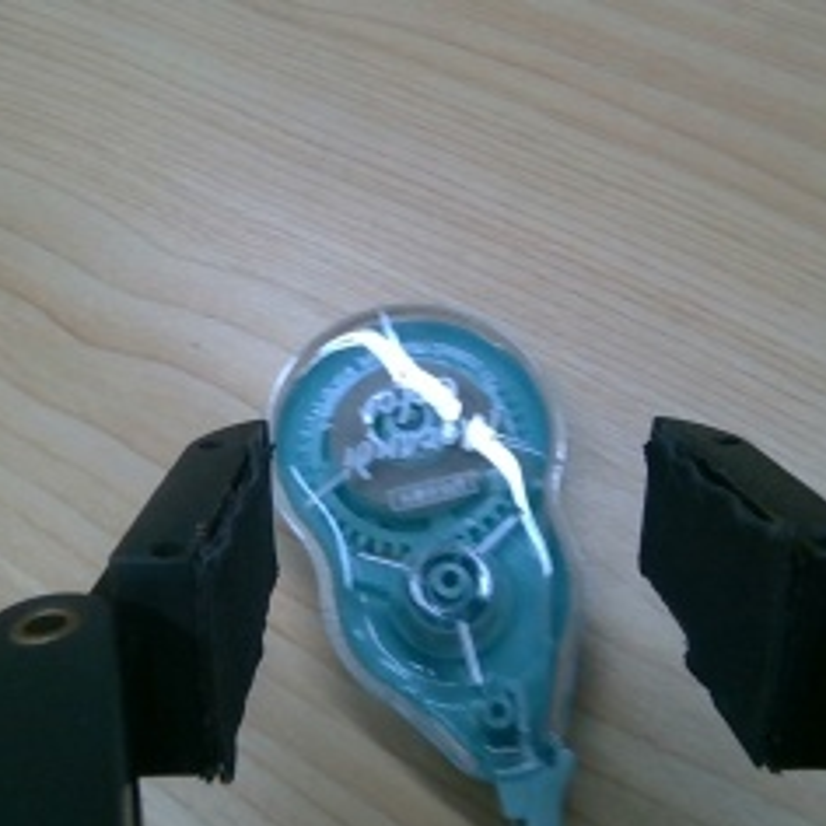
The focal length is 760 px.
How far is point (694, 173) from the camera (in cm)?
17.0
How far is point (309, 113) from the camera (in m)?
0.186
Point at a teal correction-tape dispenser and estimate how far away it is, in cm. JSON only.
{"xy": [414, 418], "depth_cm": 12.9}
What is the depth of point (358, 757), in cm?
11.8
